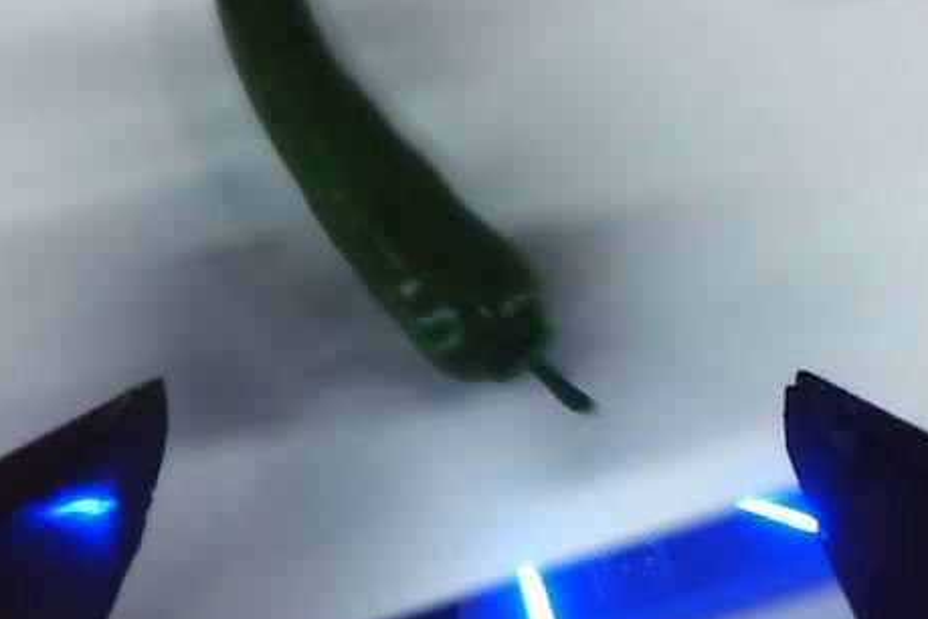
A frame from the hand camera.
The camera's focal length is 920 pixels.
The cucumber seen at 354,150 sits 8.5 centimetres from the gripper's fingertips.
